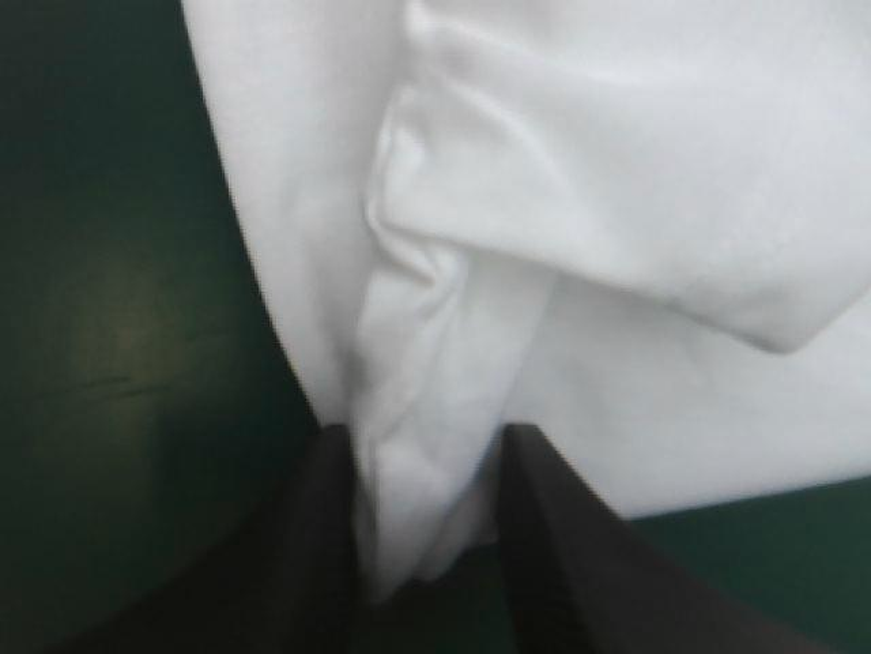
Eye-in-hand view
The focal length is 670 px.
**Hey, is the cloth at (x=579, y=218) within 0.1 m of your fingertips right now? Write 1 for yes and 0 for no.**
1

